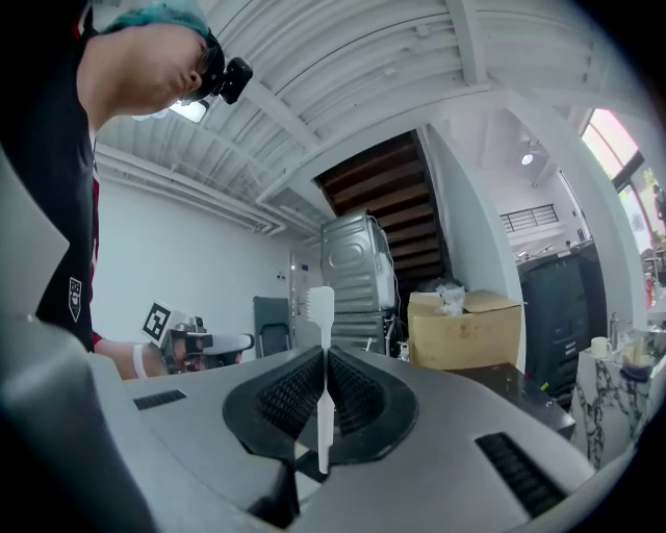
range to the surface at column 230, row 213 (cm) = 201
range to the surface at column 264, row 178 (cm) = 181
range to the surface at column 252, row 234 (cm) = 238
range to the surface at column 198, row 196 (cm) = 147
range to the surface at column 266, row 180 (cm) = 183
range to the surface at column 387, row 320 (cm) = 107
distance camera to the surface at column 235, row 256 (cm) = 207
